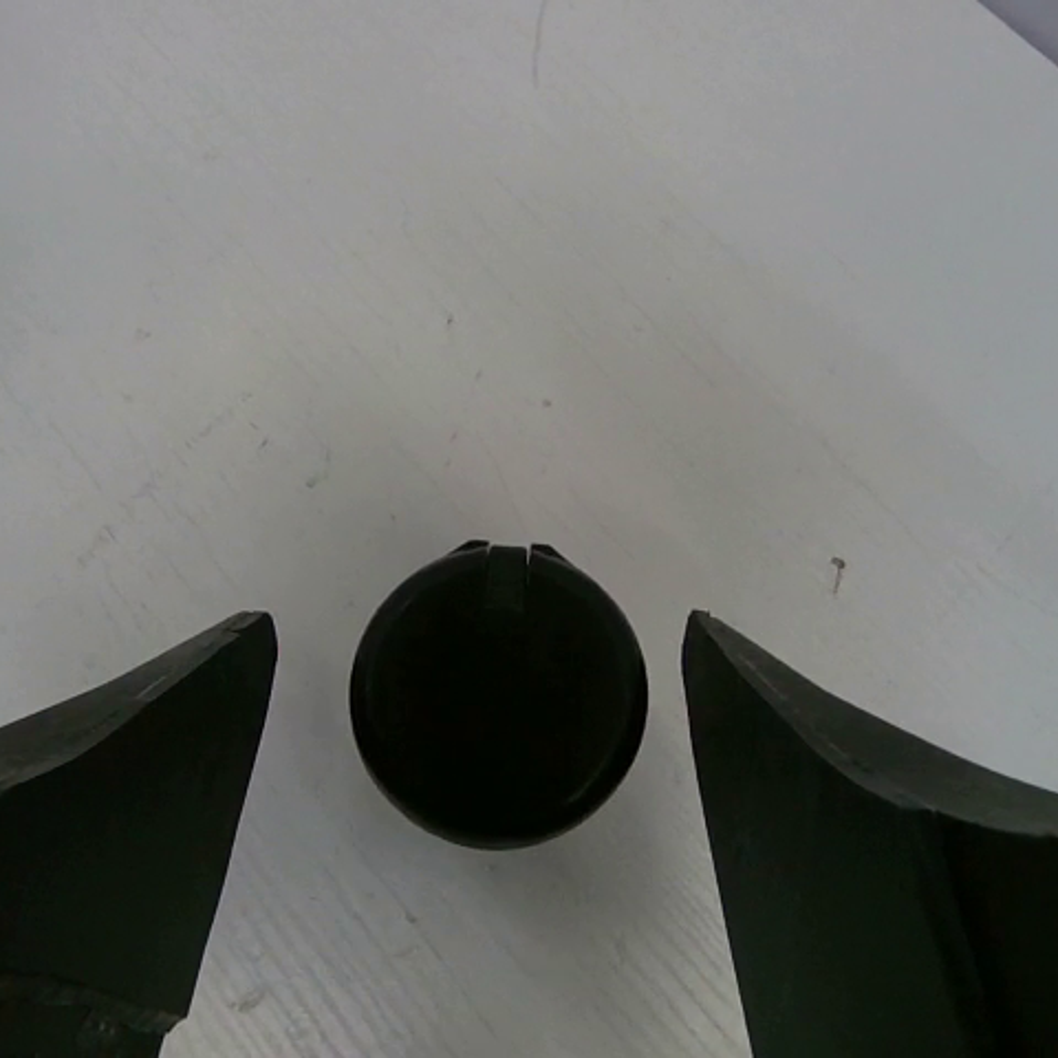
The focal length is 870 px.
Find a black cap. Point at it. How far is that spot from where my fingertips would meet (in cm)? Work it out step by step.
Where the fingertips would meet: pixel (475, 638), depth ≈ 14.9 cm
Black cap: pixel (497, 699), depth ≈ 11.3 cm
Forward = object depth - fingertip depth = 11.3 - 14.9 = -3.6 cm
Right of the fingertips ≈ 0.4 cm
Down from the fingertips ≈ 0.4 cm
Distance = √(forward² + right² + down²) = √((-3.6)² + 0.4² + 0.4²) = 3.6 cm
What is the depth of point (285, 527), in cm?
22.8
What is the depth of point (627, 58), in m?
0.267
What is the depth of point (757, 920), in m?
0.107
